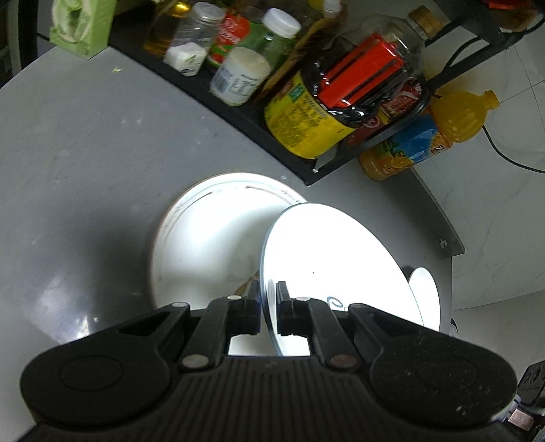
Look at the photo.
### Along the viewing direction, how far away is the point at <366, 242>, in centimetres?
23.6 cm

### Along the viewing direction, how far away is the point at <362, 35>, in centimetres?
18.7 cm

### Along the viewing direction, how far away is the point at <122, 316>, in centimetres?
17.6 cm

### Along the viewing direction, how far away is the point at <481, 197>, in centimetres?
45.1 cm

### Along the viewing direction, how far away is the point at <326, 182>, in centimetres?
36.7 cm

